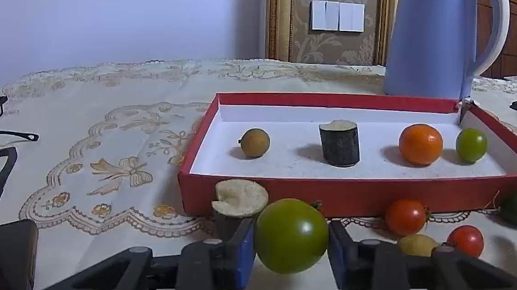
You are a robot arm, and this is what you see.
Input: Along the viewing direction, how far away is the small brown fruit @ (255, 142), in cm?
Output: approx. 29.9 cm
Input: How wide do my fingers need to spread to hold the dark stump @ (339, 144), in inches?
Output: approx. 1.3 in
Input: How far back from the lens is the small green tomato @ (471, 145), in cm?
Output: approx. 30.5 cm
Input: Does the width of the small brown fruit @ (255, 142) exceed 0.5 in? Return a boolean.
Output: true
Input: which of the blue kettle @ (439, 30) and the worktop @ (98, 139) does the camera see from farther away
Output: the blue kettle
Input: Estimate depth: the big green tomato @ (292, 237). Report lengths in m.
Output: approx. 0.131 m
